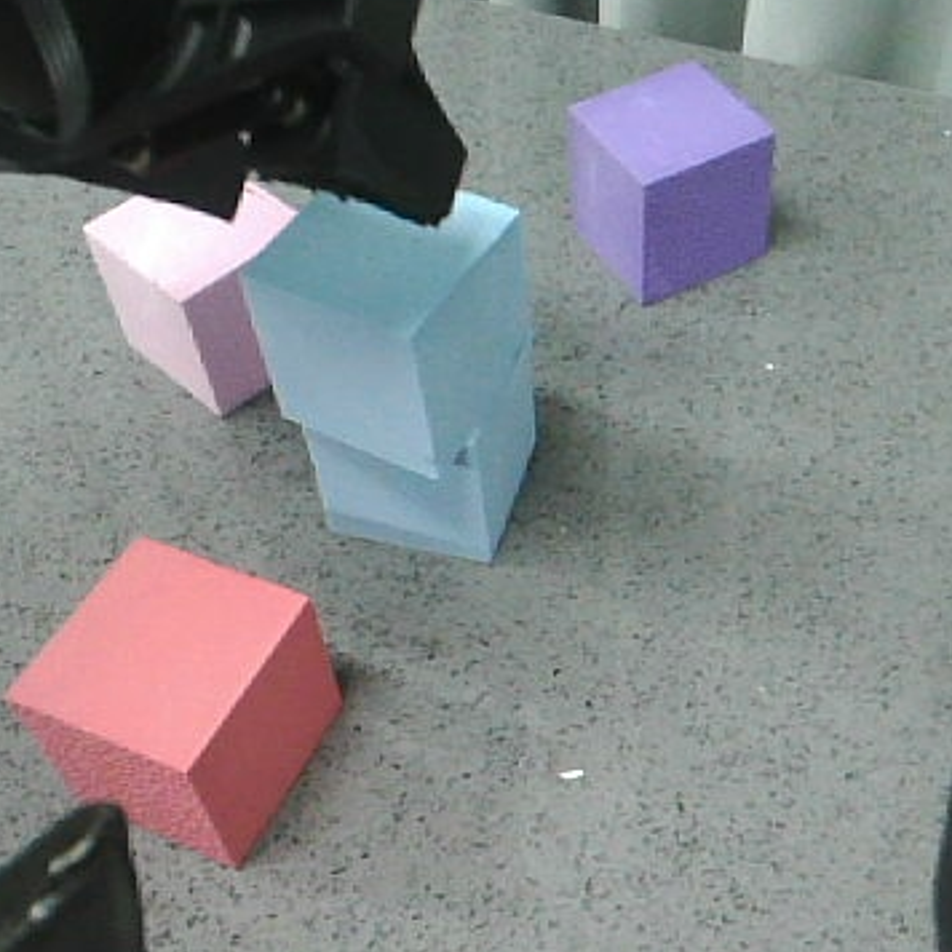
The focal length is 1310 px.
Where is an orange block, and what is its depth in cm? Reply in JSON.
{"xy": [180, 701], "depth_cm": 35.5}
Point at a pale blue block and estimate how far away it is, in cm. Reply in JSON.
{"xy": [394, 327], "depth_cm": 35.3}
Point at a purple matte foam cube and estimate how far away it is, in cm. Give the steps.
Location: (669, 148)
Edge pixels: (576, 217), (774, 142)
Apparent size = sqrt((774 - 576)**2 + (217 - 142)**2) = 212 px
True size ~ 8.6 cm
Distance = focal length * true size / apparent size = 1310 * 8.6 / 212 = 53.1 cm
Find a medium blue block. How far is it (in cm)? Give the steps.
Location: (455, 514)
Edge pixels: (327, 520), (533, 445)
Apparent size = sqrt((533 - 327)**2 + (520 - 445)**2) = 219 px
True size ~ 7.8 cm
Distance = focal length * true size / apparent size = 1310 * 7.8 / 219 = 46.7 cm
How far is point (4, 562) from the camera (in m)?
0.465
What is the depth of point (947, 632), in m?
0.428
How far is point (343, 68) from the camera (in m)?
0.281
